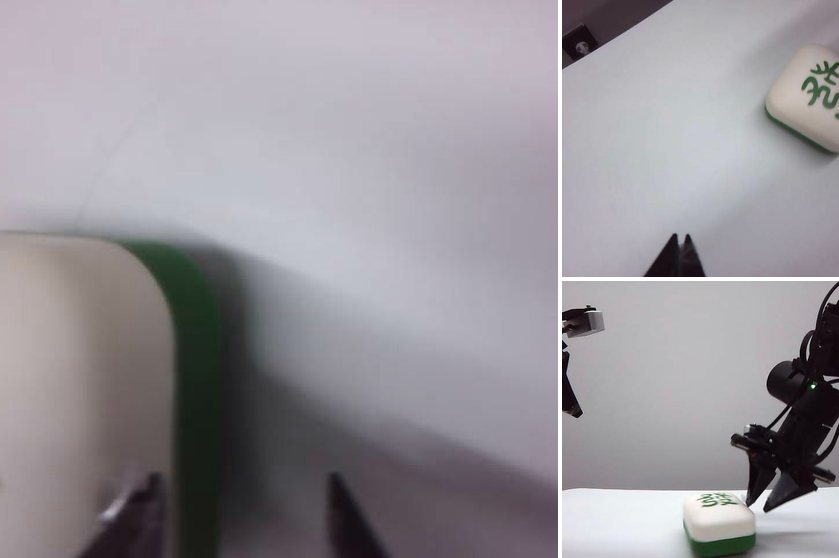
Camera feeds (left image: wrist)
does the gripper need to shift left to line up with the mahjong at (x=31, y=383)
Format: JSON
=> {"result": true}
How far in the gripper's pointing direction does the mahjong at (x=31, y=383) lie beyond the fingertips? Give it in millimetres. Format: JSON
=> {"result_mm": 11}
